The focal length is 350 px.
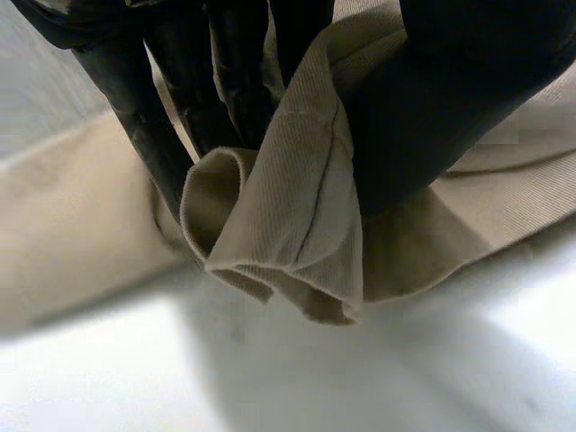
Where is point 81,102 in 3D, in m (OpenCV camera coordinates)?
(-0.387, -0.218, 0.653)

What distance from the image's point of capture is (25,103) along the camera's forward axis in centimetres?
60.8

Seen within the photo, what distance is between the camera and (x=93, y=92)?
2.162 feet

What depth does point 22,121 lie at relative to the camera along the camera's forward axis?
61.3cm

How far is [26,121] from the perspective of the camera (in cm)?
61.6

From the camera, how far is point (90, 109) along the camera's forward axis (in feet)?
2.183

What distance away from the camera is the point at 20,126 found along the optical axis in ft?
2.013

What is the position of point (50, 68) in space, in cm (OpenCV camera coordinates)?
(-41.6, -26.3, 61.1)

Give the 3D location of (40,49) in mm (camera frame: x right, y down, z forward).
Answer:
(-422, -288, 596)

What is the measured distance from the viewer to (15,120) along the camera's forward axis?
23.89 inches

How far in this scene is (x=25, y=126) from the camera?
2.026 ft

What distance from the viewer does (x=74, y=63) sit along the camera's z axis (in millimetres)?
629
